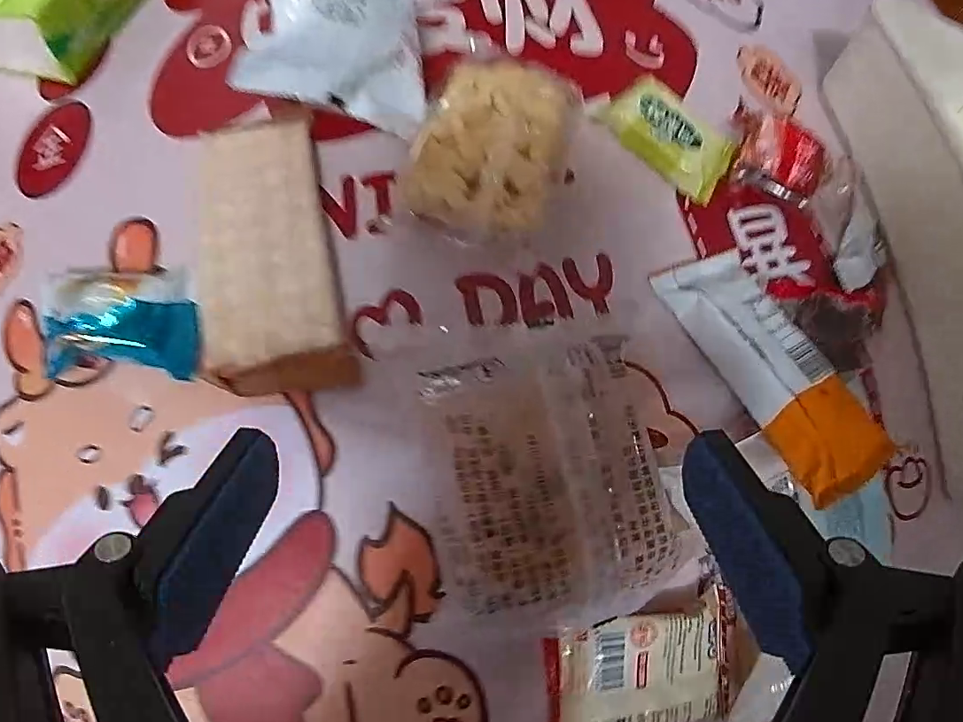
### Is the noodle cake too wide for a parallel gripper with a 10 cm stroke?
No

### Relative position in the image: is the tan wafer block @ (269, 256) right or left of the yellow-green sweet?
Left

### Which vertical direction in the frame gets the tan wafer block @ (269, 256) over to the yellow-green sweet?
Up

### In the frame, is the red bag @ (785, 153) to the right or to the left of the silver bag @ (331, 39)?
Right

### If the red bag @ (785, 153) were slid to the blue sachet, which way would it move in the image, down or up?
Down

